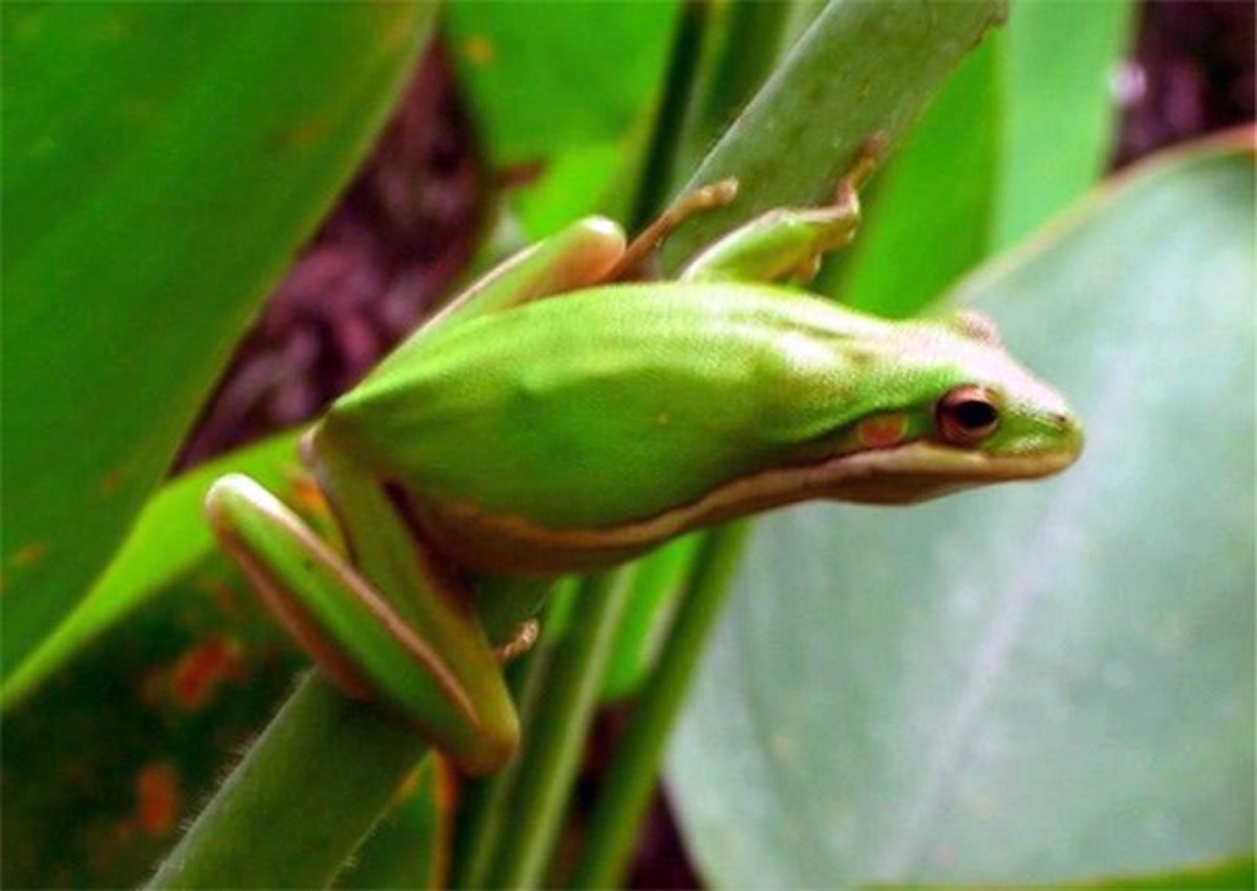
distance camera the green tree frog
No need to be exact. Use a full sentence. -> The distance between the camera and the green tree frog comes out to 0.17 m.
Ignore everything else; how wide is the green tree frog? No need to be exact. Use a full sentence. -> A gripper closing on the green tree frog needs an opening of about 0.02 m.
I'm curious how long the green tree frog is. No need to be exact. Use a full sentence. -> The estimated length of the green tree frog is 0.05 m.
